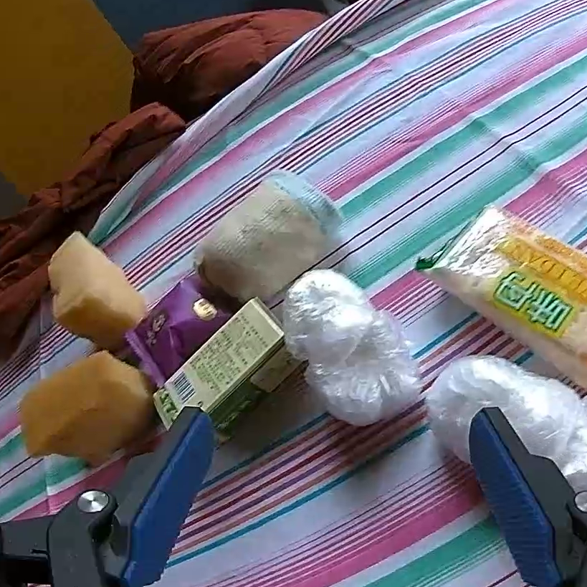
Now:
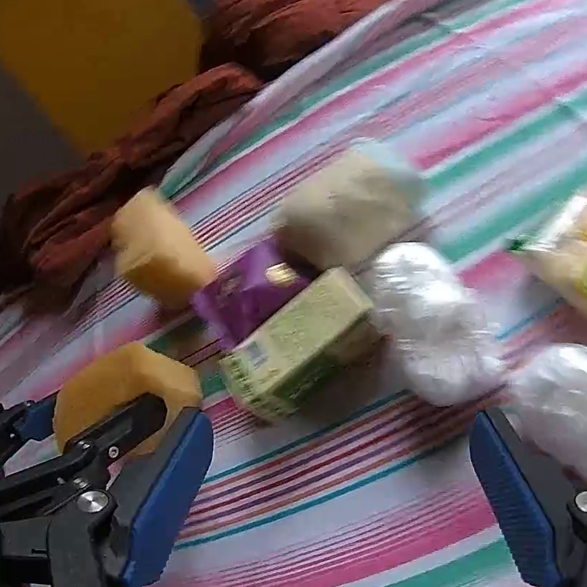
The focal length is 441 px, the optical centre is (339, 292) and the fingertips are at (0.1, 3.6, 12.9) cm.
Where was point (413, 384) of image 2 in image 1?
[332, 407]
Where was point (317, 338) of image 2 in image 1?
[240, 367]
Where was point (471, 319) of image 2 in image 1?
[382, 339]
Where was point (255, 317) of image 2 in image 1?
[182, 352]
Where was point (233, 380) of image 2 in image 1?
[166, 413]
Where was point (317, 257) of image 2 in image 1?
[236, 290]
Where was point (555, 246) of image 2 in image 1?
[464, 261]
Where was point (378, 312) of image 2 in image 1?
[293, 339]
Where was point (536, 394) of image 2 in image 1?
[447, 407]
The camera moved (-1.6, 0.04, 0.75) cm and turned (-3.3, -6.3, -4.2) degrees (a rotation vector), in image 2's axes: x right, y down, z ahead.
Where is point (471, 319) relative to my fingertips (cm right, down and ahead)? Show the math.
In image 1: (382, 339)
Lens distortion: too large to triangulate
Estimated depth ~ 16.5 cm
Right of the camera ~ 5.1 cm
Down from the camera ~ 1.0 cm
Offset = (right, down, depth) - fingertips = (5.1, 1.0, 16.5) - (0.1, 3.6, 12.9) = (5.0, -2.6, 3.6) cm
Between the fingers? no
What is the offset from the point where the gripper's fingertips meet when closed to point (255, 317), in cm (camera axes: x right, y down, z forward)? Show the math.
In image 1: (182, 352)
Lens distortion: too large to triangulate
Estimated depth ~ 21.8 cm
Right of the camera = (x - centre x) * depth / focal length = (255 - 339) * 21.8 / 441 = -4.2 cm
Down from the camera = (y - centre y) * depth / focal length = (317 - 292) * 21.8 / 441 = 1.2 cm
Offset = (right, down, depth) - fingertips = (-4.2, 1.2, 21.8) - (0.1, 3.6, 12.9) = (-4.3, -2.4, 8.9) cm
Between the fingers? no
